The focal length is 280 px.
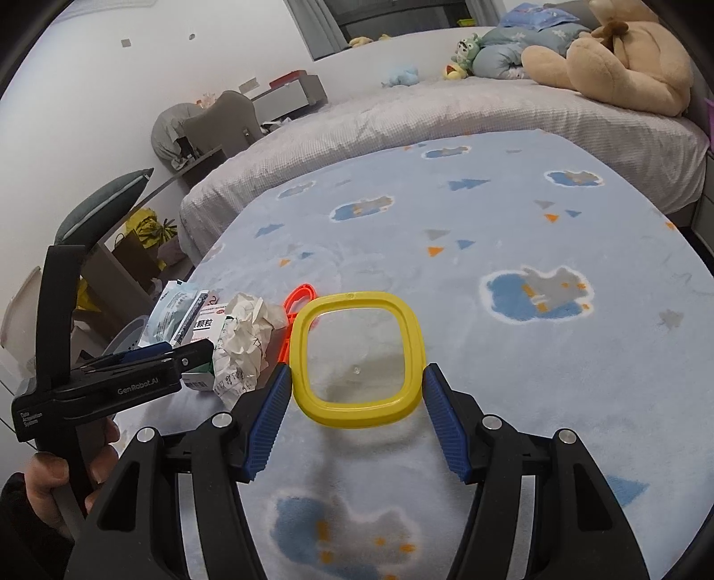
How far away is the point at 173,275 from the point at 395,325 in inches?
39.62

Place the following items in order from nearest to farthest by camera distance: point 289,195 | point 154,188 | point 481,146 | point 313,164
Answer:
point 481,146, point 289,195, point 313,164, point 154,188

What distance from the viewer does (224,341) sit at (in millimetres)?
174

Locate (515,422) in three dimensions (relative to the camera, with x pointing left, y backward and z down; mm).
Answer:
(-85, -119, 67)

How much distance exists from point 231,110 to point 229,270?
134.7 cm

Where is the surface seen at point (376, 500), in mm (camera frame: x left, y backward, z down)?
(-10, -116, 106)

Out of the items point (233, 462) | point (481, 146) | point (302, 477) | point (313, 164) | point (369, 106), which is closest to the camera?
point (233, 462)

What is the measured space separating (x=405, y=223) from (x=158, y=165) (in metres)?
1.924

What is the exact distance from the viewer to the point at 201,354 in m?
0.183

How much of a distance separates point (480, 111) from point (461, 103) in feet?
0.163

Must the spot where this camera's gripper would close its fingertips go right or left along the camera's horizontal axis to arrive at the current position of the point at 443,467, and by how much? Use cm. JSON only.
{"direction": "right", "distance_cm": 4.3}

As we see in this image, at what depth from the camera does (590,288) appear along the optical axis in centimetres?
15.0

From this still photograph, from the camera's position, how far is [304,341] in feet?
0.442

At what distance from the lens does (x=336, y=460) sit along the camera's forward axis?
0.140m

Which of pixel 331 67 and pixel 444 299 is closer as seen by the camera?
pixel 444 299

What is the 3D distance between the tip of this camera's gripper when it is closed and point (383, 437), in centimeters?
4.6

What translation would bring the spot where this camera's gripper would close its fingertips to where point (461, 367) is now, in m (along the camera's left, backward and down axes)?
(-0.062, -0.026, 0.005)

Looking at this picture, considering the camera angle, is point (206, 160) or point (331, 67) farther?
point (331, 67)

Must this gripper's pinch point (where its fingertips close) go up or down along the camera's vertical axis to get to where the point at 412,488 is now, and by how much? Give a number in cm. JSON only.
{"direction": "down", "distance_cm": 6.2}

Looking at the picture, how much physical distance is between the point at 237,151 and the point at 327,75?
875mm

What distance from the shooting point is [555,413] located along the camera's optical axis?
0.367 ft

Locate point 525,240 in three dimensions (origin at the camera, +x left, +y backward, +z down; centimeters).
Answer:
(-14.9, -20.7, -5.2)

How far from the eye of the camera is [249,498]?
0.436 feet

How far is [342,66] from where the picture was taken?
54.75 inches

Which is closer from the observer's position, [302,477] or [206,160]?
[302,477]

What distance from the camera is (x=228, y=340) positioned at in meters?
0.172

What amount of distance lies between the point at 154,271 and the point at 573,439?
1.433 meters
